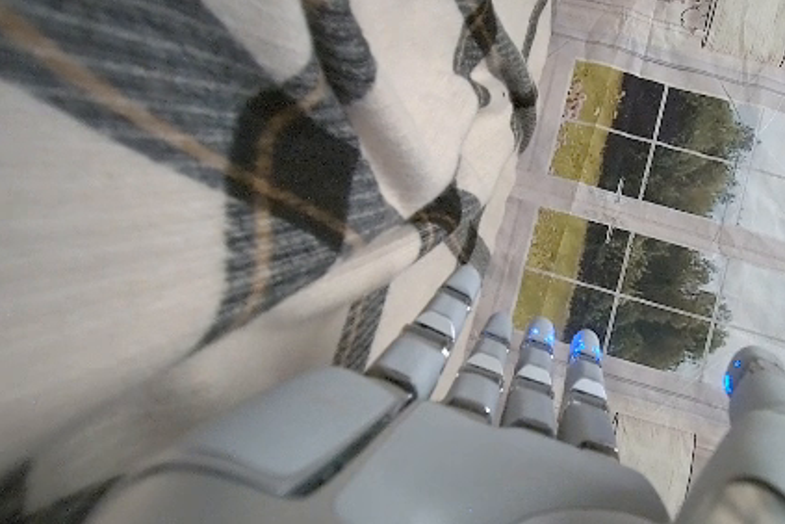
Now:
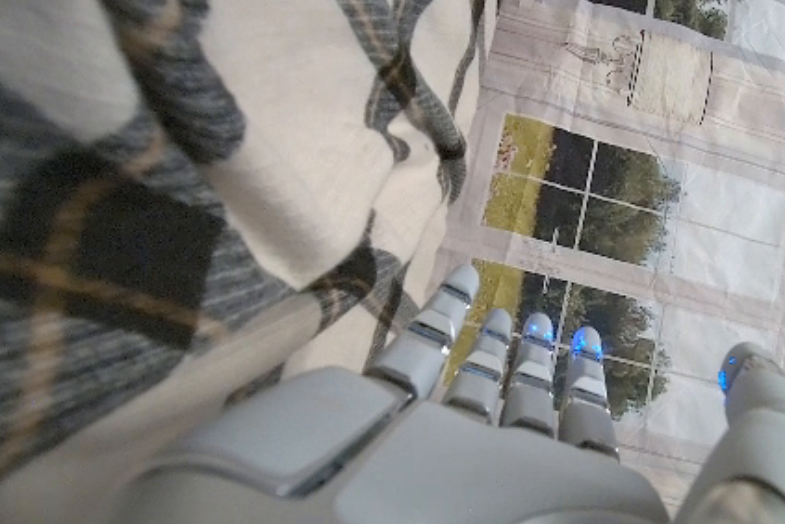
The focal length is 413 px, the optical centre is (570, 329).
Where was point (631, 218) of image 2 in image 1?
[700, 167]
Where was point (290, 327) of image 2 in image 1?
[399, 251]
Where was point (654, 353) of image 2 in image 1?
[715, 307]
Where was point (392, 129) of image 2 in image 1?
[474, 76]
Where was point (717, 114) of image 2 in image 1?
out of view
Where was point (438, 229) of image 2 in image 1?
[509, 178]
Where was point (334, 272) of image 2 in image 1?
[431, 205]
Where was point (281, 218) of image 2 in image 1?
[396, 152]
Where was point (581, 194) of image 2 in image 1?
[648, 142]
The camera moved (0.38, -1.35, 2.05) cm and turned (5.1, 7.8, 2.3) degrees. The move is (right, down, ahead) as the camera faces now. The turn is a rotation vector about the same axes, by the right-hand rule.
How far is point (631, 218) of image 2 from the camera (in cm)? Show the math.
Same point in image 1: (700, 167)
Lens distortion: small, but non-square pixels can throw off triangulation
Depth ~ 55.7 cm
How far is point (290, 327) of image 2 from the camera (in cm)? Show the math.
Same point in image 1: (399, 251)
Lens distortion: small
Corrected for the turn = (399, 251) rotated by (-5.1, -7.8, -2.3) degrees = (329, 293)
Parallax in x = 329 - 290 = 39 px
Pixels from centre = 329 - 570 = -241 px
Depth = (focal length * move right - pixels from centre * move ahead) / parallax = (413 * 0.38 - (-241) * 2.05) / 39 = (156.94 - (-494.05)) / 39 = 650.99 / 39 = 16.7 cm
